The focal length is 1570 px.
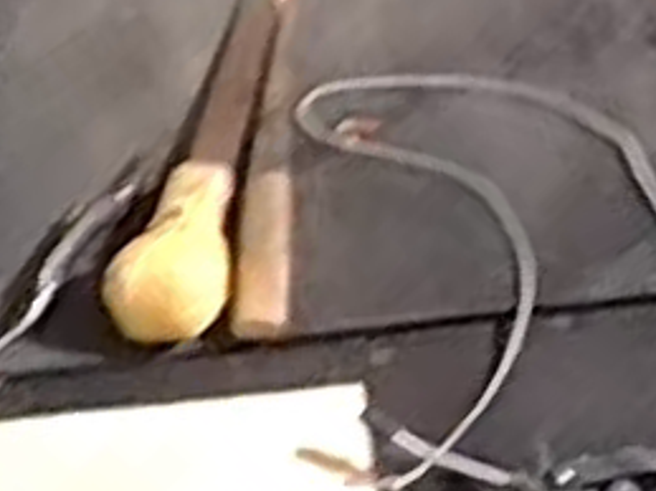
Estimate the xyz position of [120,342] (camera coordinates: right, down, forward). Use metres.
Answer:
(-0.124, 0.059, 0.956)

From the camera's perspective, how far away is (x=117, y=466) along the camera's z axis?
90.0 centimetres

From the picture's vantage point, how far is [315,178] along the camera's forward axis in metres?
1.007

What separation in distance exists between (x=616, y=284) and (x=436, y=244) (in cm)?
11.5

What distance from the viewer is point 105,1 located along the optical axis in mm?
1124

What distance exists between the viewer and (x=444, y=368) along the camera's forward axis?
925 millimetres

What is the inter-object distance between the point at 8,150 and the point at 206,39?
0.167 metres

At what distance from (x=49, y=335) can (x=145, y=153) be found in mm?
157

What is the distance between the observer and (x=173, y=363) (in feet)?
3.100

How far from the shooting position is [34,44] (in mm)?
1090

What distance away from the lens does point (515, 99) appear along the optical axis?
3.424ft

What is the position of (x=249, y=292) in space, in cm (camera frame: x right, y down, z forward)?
(-4.6, 2.8, 94.7)

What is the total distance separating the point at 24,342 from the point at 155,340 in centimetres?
8.3

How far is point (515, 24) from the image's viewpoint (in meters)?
1.126

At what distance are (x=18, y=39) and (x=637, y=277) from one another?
452mm

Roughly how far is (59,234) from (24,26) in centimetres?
17.3

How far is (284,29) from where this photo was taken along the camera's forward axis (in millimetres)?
1142

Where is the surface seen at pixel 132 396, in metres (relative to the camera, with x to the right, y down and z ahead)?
(-0.115, 0.090, 0.943)
